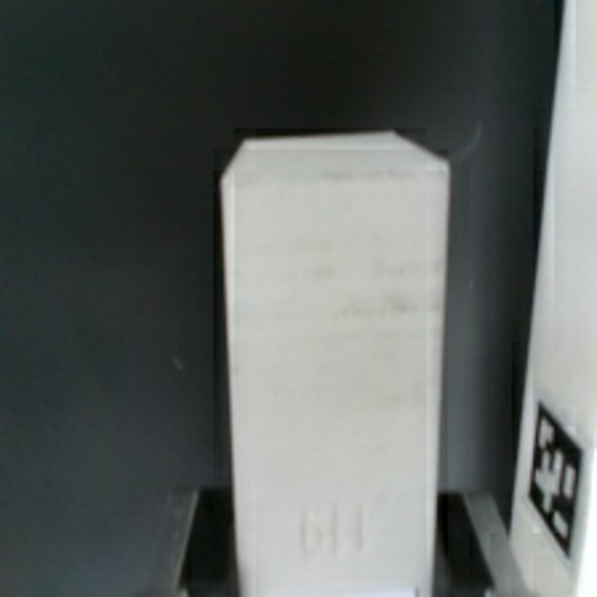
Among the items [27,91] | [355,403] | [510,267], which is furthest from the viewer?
[510,267]

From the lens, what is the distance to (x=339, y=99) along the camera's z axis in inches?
4.67

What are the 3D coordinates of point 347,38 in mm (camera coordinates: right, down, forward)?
(12, -40, 116)

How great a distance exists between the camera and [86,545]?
13.2cm

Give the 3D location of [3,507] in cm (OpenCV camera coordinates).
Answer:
(-9.1, 3.7, 12.8)

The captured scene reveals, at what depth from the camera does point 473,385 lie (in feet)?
0.451

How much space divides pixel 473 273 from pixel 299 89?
6.2 centimetres

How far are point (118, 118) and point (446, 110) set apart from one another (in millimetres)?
91

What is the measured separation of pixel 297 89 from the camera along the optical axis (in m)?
0.117

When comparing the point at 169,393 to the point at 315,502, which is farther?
the point at 169,393

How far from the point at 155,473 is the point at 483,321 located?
0.350 ft

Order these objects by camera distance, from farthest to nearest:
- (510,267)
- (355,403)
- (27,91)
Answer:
1. (510,267)
2. (27,91)
3. (355,403)

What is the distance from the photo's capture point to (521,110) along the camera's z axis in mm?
124

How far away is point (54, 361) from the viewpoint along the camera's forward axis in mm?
123

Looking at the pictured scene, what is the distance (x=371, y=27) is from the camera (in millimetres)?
116

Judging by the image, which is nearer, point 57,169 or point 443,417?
point 57,169

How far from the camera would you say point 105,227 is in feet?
0.386

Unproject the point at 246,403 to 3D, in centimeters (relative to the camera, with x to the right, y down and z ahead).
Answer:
(-0.9, 1.0, 6.7)

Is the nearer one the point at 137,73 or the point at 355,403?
the point at 355,403

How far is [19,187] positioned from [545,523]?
0.525 ft

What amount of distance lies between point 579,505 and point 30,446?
157mm

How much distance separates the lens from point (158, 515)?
133 millimetres

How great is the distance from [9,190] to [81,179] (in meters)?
0.019
